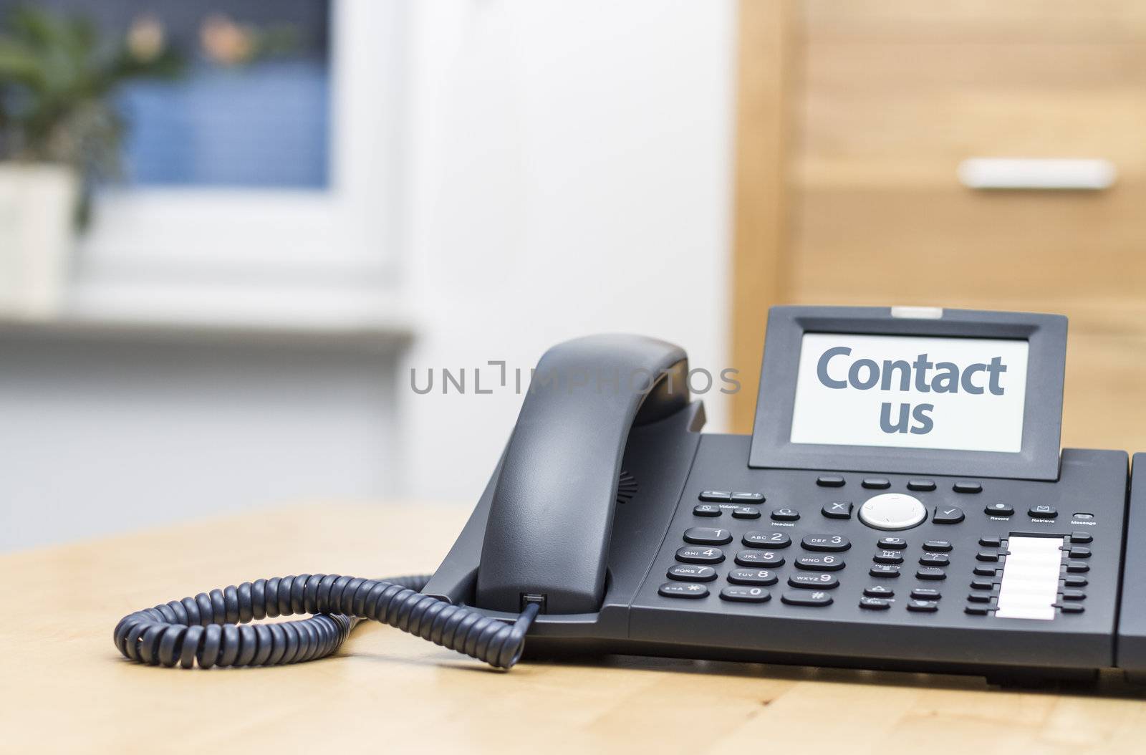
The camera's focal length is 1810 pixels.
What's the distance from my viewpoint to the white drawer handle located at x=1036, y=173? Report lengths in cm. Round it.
158cm
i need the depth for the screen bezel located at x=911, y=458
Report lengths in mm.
708mm
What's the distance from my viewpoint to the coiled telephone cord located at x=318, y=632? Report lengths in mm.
660mm
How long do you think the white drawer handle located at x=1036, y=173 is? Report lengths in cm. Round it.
14cm
